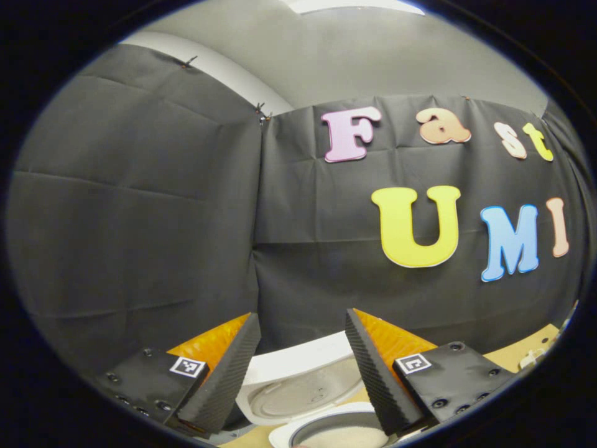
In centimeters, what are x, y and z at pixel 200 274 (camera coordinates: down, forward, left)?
(21.1, 65.5, 36.5)

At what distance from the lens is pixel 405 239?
65.4 centimetres

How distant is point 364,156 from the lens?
0.82 meters

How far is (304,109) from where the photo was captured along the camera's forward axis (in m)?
1.09

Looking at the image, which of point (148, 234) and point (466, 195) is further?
point (466, 195)

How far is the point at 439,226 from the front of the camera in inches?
23.96

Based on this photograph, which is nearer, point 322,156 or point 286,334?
point 286,334

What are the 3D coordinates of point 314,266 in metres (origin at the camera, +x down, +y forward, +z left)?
(0.196, 0.787, -0.064)

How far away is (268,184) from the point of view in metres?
1.04

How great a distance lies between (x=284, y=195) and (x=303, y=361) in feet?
2.85

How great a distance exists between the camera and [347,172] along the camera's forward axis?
843 mm

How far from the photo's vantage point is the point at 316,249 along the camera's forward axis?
2.641 ft

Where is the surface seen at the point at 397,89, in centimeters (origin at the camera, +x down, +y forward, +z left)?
(-219.0, 195.1, -141.9)

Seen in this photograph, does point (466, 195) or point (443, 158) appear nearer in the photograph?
point (466, 195)

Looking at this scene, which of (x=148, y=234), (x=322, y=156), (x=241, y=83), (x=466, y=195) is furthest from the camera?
(x=241, y=83)

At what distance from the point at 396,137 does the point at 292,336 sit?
1.13m

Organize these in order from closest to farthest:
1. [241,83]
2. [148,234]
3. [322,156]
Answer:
[148,234], [322,156], [241,83]

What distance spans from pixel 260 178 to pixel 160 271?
0.77 m

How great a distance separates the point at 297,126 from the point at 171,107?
0.74 meters

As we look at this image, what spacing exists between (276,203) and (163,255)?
599 mm

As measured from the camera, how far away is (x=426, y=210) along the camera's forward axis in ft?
2.12

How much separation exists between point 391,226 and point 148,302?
0.89 m

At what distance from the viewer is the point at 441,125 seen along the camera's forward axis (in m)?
0.66
